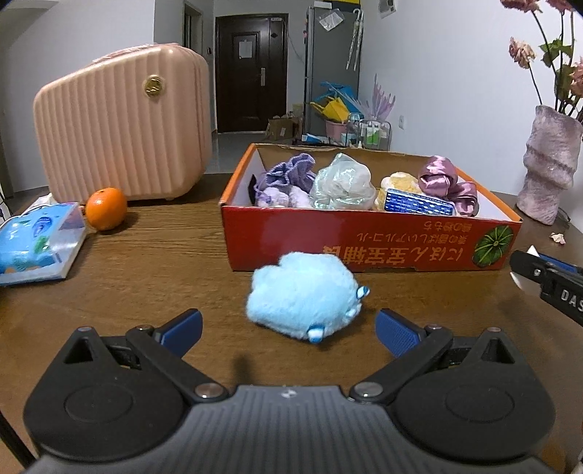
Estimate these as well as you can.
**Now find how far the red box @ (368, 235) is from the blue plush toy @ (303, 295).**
3.4 inches

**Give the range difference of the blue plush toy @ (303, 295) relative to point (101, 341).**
4.5 inches

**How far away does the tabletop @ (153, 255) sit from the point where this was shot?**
11.0 inches

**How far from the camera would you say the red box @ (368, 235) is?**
9.2 inches

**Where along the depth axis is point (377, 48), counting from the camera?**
70.3 inches

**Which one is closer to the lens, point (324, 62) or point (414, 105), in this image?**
Point (414, 105)

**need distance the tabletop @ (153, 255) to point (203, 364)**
6.1 inches

